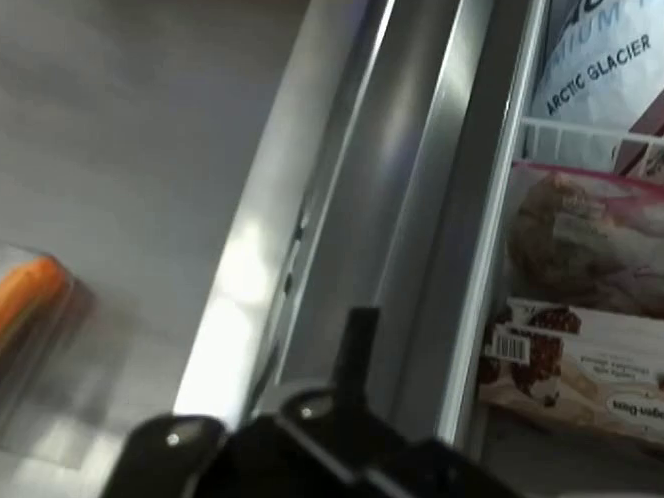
camera-to-pink seal at column 647, row 186 distance: 63.2 cm
distance camera to the ice bag at column 643, row 22: 65.1 cm
Distance (the pink seal at column 647, row 186, the ice bag at column 643, row 22): 15.6 cm
the ice cream box at column 638, row 382 depth value: 60.9 cm
pixel column 626, row 343 distance from lens: 62.6 cm
range to pixel column 69, row 483: 29.3 cm
distance from camera to pixel column 266, row 152: 28.1 cm
